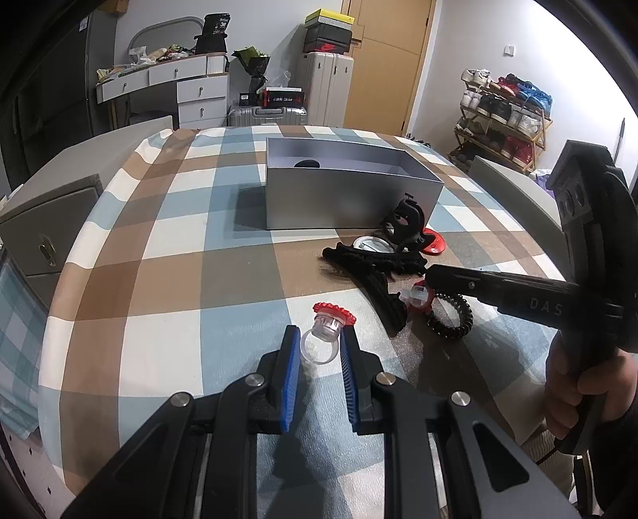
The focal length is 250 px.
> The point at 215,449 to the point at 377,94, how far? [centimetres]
Around 255.1 centimetres.
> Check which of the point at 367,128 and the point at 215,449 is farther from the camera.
The point at 367,128.
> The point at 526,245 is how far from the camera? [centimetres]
Around 30.5 centimetres.
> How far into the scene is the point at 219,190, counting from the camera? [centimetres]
Around 27.4 centimetres.
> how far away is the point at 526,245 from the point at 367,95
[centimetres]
Around 221.5 centimetres.
